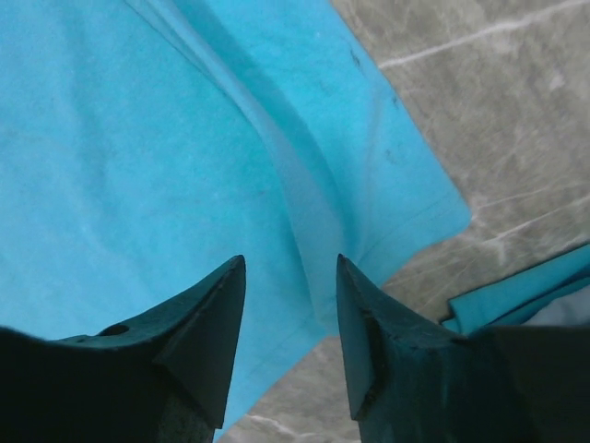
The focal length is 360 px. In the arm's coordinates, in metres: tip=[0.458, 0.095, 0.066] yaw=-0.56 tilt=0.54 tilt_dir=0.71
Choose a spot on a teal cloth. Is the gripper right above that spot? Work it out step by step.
Teal cloth: pixel (477, 308)
Spot straight below the gripper: (277, 222)
Error right in the image ≈ 0.122 m
Error up in the image ≈ -0.061 m
Image right, in the arm's axes = (cos(yaw), sin(yaw)) = (cos(-0.56), sin(-0.56)) = (0.847, -0.531)
Image up, in the arm's axes = (-sin(yaw), cos(yaw)) = (0.531, 0.847)
Move = error right × image right + error up × image up = 0.122 × (0.847, -0.531) + (-0.061) × (0.531, 0.847) = (0.071, -0.116) m
New position = tip + move = (0.458, 0.095) + (0.071, -0.116) = (0.529, -0.021) m
Distance to move = √(0.071² + (-0.116)²) = 0.136 m
Lined up (within 0.02 m)? 0.136 ≥ 0.02, so no
